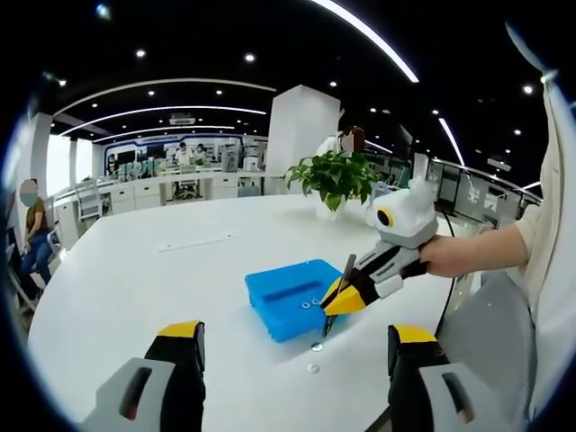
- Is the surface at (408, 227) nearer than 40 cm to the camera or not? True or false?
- True.
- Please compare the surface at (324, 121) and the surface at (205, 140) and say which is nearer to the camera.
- The surface at (324, 121).
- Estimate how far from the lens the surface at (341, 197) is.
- 74.0 cm.
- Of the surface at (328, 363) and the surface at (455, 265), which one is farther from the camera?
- The surface at (328, 363).
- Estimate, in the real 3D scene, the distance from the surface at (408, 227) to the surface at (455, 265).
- 9.1 cm.
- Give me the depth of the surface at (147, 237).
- 49.2 cm.
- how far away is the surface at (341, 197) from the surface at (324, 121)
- 303.7 cm.
